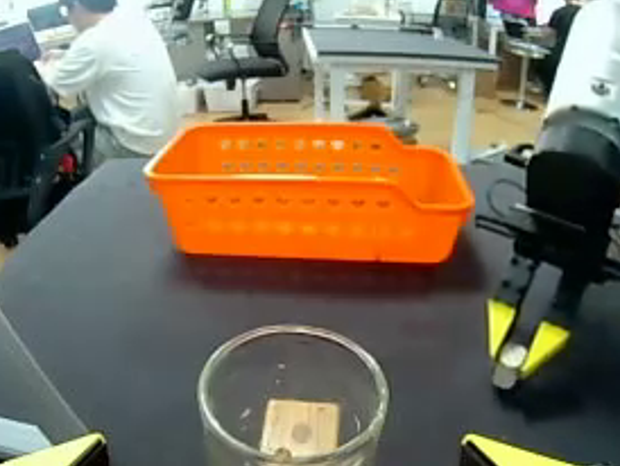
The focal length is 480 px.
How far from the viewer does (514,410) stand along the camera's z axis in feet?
0.953

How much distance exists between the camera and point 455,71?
1.635 metres

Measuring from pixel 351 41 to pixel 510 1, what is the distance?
365.9cm

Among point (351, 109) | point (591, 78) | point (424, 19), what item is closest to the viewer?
point (591, 78)

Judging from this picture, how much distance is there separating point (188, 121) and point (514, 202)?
3211 mm

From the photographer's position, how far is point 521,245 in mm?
338

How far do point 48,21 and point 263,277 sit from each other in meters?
5.902

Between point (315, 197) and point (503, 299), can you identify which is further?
point (315, 197)

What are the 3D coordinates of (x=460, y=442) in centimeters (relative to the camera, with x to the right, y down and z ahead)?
(9.6, 13.0, 27.2)

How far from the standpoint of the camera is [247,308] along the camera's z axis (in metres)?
0.387

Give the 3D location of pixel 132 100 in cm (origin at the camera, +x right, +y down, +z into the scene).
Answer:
(-63.2, -48.7, 160.7)

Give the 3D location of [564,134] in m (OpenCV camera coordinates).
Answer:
(0.165, -0.066, 0.276)

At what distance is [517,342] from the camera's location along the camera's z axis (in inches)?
13.77

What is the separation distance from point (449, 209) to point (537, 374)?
15.6 cm

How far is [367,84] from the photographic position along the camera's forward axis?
147.13 inches

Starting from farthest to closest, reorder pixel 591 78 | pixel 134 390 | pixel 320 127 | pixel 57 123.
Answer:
pixel 57 123 > pixel 320 127 > pixel 591 78 > pixel 134 390

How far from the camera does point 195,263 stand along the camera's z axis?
0.444 meters

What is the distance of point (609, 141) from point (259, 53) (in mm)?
2869

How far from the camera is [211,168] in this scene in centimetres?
54.2

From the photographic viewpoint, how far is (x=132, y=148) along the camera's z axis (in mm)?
1680

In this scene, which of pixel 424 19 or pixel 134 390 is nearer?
pixel 134 390

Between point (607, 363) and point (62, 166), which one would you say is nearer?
point (607, 363)

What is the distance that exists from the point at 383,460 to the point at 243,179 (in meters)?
0.246
